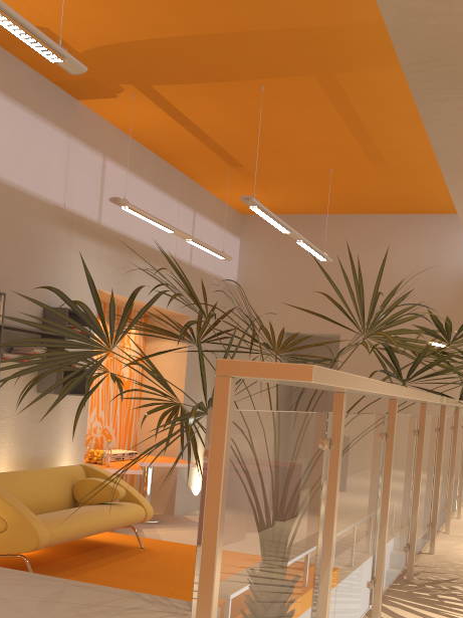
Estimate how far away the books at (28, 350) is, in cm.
768.9
